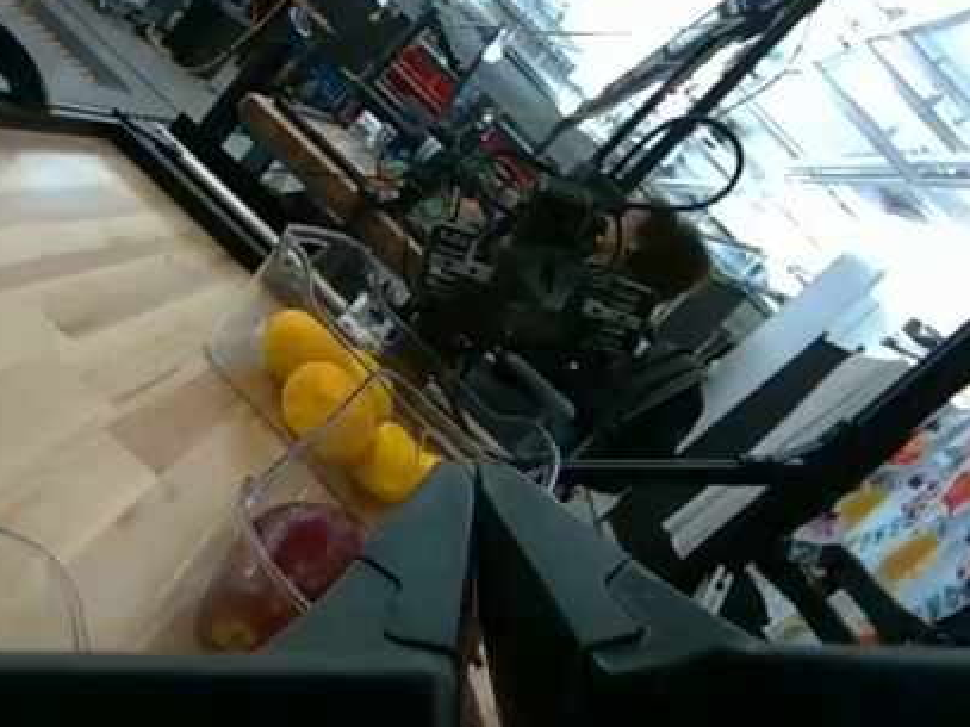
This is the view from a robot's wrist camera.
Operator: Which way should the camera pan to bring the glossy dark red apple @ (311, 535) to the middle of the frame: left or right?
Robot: Left.
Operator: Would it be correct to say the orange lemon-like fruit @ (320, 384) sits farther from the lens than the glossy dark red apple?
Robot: Yes.
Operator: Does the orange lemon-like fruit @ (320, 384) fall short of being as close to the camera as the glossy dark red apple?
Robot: Yes.
